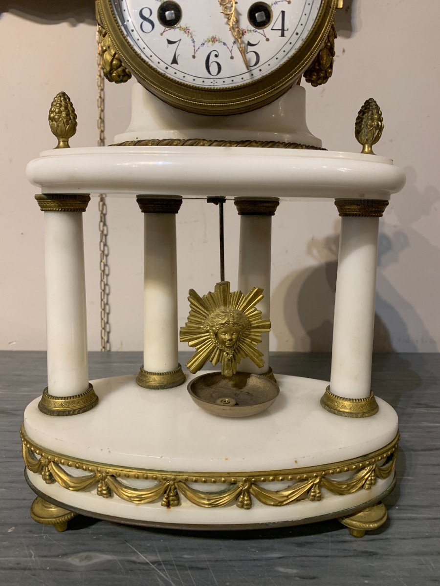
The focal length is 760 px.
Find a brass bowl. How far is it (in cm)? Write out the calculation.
Location: (232, 393)
Opposite edges: (188, 392), (277, 394)
Span in pixels = sqrt((277 - 188)**2 + (394 - 392)**2) = 89 px
Real span ~ 5.4 cm
Depth = focal length * real span / span in pixels = 760 * 5.4 / 89 = 46.1 cm
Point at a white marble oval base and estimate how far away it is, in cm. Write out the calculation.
Location: (209, 448)
Opposite edges: (27, 433), (385, 445)
Span in pixels = sqrt((385 - 27)**2 + (445 - 433)**2) = 358 px
Real span ~ 19.4 cm
Depth = focal length * real span / span in pixels = 760 * 19.4 / 358 = 41.2 cm
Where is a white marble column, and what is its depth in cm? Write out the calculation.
Location: (65, 307)
Opposite edges: (62, 194), (69, 414)
Span in pixels = sqrt((69 - 62)**2 + (414 - 194)**2) = 220 px
Real span ~ 12.5 cm
Depth = focal length * real span / span in pixels = 760 * 12.5 / 220 = 43.2 cm
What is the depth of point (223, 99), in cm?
40.1
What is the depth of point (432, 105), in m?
0.666
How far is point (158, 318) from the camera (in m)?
0.487
